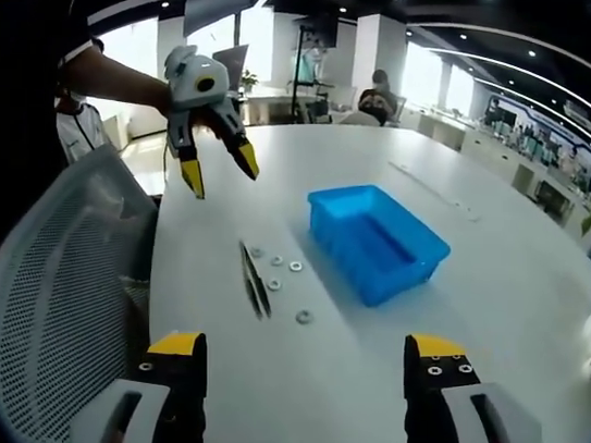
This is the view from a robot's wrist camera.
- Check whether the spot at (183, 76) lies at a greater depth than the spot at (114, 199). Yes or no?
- No.
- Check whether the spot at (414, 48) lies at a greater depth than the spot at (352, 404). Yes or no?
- Yes.
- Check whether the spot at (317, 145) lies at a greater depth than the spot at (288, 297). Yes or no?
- Yes.
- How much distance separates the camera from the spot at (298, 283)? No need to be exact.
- 25 cm.
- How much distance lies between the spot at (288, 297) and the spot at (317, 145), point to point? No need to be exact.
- 55 cm.
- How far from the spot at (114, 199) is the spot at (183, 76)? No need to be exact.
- 20 cm.
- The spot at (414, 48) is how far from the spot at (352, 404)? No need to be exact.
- 501 cm.
